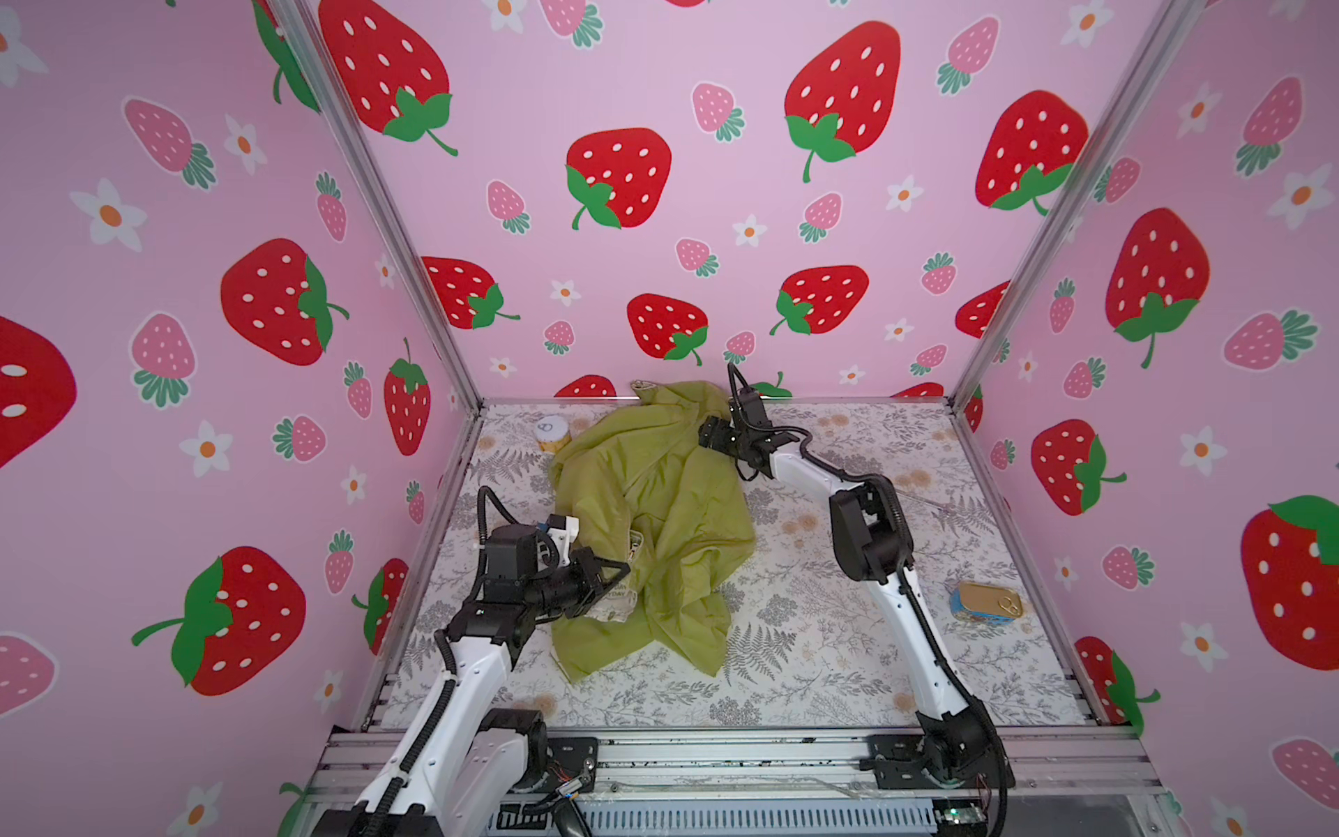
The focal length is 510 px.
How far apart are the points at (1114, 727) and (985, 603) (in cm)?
26.6
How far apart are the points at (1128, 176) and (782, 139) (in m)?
0.54
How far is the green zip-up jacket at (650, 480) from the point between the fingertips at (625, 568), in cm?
27.8
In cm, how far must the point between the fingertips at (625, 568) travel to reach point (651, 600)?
11.2
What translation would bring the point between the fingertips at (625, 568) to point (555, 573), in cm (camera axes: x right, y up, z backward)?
-8.6, 1.4, 9.3
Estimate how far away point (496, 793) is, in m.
0.58
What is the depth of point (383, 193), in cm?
87.0
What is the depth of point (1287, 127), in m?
0.57
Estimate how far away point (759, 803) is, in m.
0.73
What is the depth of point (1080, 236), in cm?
90.7
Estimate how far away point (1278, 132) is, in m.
0.58
